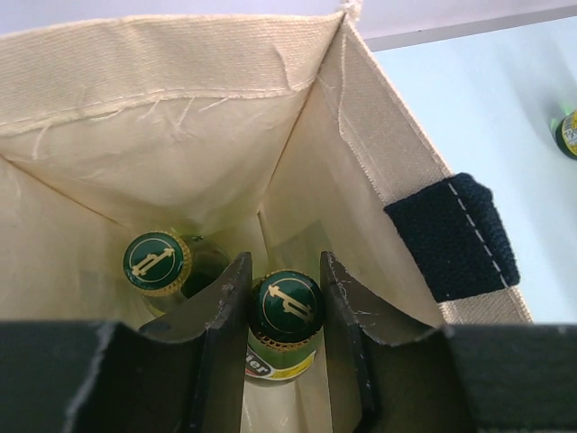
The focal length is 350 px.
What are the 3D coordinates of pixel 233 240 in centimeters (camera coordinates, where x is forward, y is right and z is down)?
(33.9, -5.6, 2.0)

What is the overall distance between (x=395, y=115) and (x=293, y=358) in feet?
0.352

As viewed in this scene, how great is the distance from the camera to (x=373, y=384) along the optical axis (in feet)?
0.194

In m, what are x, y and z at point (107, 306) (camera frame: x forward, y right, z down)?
(0.202, -0.106, 0.050)

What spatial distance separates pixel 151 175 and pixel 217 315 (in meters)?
0.098

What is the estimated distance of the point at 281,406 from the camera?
312 mm

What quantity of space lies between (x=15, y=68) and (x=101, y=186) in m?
0.065

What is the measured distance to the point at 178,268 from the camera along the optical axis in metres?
0.150

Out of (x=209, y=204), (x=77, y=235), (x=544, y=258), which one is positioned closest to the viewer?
(x=77, y=235)

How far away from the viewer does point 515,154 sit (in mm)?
415

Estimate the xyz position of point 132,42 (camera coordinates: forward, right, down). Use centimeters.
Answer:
(10.5, -4.8, -5.3)

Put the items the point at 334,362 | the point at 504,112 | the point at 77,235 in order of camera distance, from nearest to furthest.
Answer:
1. the point at 334,362
2. the point at 77,235
3. the point at 504,112

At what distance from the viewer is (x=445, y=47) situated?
0.441 metres

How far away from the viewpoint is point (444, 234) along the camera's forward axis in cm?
10.8

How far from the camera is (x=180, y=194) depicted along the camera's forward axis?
0.181 m

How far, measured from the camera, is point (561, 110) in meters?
0.443

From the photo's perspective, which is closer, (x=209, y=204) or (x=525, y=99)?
(x=209, y=204)

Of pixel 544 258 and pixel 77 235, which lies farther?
pixel 544 258

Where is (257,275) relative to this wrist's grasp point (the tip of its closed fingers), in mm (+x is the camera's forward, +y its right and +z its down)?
(185, -31, 36)

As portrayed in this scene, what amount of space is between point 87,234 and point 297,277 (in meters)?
0.132

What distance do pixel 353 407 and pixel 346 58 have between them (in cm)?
9.9

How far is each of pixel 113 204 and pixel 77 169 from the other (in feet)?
0.141

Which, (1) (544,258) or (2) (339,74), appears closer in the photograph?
(2) (339,74)

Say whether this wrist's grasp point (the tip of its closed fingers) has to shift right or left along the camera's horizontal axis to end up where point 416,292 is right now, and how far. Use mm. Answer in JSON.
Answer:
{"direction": "right", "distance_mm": 48}

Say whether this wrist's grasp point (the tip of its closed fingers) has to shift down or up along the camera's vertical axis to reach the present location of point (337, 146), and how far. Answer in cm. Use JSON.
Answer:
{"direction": "up", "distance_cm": 4.6}

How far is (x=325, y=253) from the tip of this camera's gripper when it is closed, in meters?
0.017

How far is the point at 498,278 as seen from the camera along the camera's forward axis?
0.330 feet
